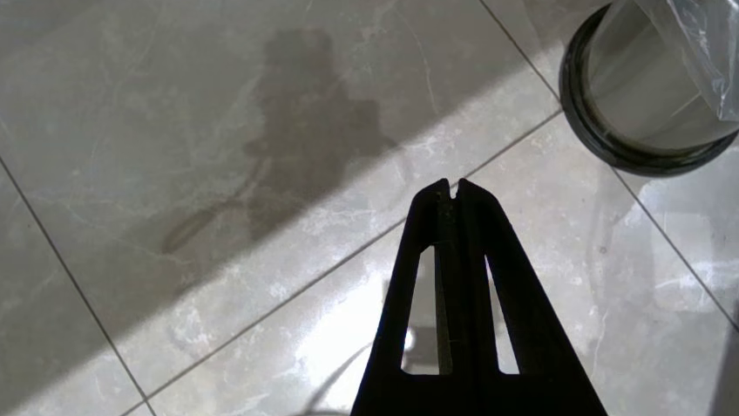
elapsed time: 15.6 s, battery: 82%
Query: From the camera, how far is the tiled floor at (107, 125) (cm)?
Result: Estimated at 71.7 cm.
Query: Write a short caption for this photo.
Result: Black gripper above a shiny tiled floor
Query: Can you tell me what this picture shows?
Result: A black gripper points over a glossy grey tiled floor with shadows on it, and part of a round bin-like container with a dark rim and a clear plastic bag is at the upper right.
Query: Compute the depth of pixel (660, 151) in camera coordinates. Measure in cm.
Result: I'd say 63.2 cm.
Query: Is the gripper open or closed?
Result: Closed, or very nearly
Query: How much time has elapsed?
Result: 15.6 s
